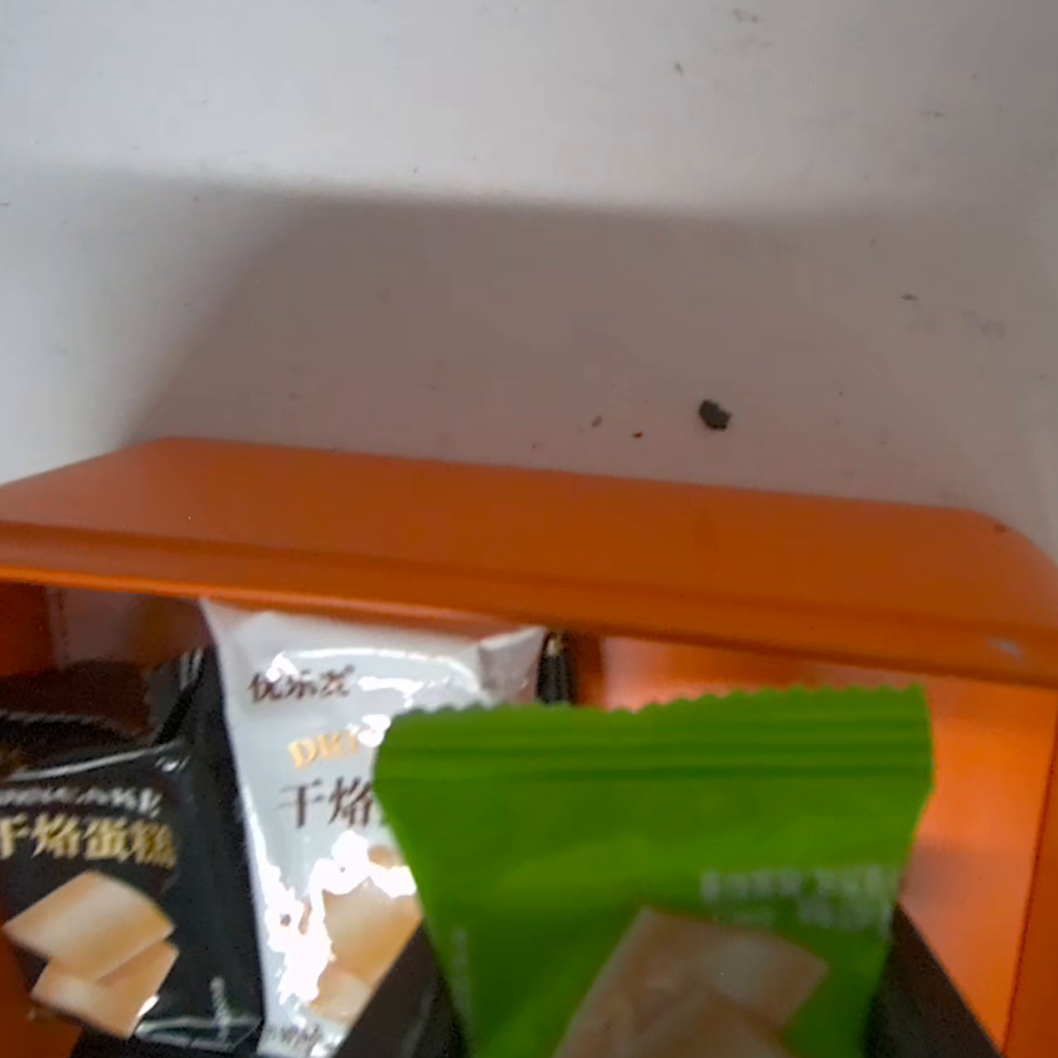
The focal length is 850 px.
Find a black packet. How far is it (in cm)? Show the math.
Pixel: (93, 758)
Endpoints: (65, 667), (121, 1029)
Size in pixels = √((121 − 65)² + (1029 − 667)²) = 366 px
True size ≈ 6.1 cm
Depth = focal length × true size ÷ size in pixels = 850 × 6.1 ÷ 366 = 14.2 cm
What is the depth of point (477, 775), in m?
0.066
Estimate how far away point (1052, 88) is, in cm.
13.3
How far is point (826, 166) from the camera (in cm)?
13.8
